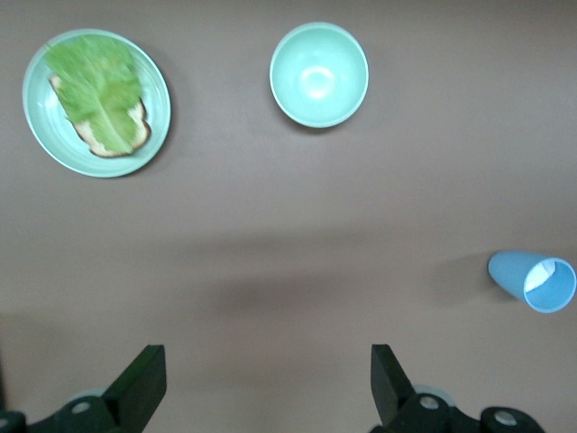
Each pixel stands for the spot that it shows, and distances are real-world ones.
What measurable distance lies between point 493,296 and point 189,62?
0.616m

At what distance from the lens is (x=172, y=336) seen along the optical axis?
22.39 inches

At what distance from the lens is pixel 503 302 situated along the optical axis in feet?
1.949

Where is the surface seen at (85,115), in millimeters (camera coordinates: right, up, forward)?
(-286, 145, 481)

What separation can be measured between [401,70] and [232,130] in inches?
10.67

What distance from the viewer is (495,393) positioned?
0.621 metres

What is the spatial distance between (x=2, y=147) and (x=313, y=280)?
0.507 meters

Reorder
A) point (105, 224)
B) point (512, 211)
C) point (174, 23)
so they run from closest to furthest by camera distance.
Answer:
point (174, 23)
point (105, 224)
point (512, 211)

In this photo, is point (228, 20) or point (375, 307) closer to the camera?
point (228, 20)

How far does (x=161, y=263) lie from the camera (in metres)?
0.549

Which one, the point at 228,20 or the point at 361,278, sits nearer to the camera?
the point at 228,20

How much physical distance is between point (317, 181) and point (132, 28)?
346 mm

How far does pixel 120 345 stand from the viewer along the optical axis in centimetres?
56.6

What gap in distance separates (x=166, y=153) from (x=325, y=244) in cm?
28.2

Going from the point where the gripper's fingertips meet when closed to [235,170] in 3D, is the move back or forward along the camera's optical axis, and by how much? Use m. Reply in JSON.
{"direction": "forward", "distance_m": 0.369}

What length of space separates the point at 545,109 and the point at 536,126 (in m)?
0.029

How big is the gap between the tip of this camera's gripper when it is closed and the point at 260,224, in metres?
0.390

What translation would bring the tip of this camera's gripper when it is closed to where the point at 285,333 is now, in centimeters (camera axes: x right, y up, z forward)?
(0.0, -12.5, 41.5)

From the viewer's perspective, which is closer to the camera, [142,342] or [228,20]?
[228,20]

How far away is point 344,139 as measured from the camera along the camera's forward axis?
0.536m

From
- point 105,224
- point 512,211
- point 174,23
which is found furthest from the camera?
point 512,211

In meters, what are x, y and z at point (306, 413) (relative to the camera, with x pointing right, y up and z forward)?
(0.026, -0.336, 0.605)

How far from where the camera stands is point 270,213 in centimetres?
54.7

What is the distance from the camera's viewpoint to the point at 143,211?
1.756 ft

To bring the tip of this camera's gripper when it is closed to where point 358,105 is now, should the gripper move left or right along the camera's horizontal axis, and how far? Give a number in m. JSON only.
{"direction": "right", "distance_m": 0.102}

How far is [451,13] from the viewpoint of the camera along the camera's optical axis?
0.516m

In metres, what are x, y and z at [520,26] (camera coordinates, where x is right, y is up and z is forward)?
(0.347, 0.293, 0.525)
